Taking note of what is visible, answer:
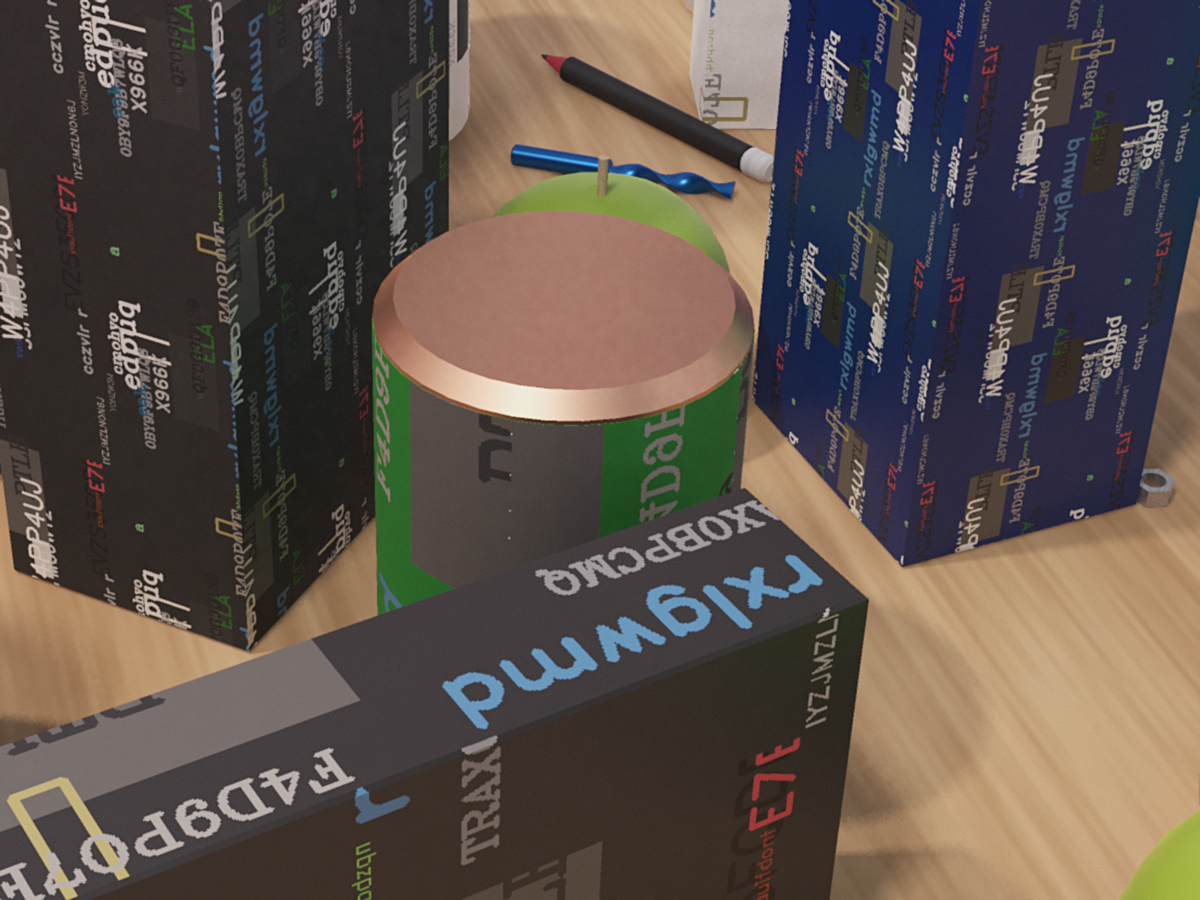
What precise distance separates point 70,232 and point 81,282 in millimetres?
12

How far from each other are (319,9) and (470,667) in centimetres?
16.2

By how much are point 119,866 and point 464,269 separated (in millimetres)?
157

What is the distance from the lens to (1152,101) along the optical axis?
0.53m

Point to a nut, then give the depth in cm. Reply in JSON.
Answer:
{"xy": [1155, 488], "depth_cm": 59.9}

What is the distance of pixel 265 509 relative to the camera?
529mm

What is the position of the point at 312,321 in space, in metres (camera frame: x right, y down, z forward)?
(-0.063, -0.028, 0.525)

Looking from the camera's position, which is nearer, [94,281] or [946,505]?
[94,281]

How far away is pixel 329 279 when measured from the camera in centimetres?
52.7

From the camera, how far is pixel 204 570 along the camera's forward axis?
1.748 ft

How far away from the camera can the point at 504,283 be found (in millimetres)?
465

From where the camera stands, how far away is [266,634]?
0.55 m

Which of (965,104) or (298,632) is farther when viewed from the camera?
(298,632)

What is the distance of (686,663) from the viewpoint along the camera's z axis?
396 millimetres

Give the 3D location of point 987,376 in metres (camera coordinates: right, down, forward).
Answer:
(0.089, -0.017, 0.552)

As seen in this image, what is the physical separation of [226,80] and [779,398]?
0.664 feet

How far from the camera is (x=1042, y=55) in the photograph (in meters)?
0.51

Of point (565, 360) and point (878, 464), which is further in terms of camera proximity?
point (878, 464)
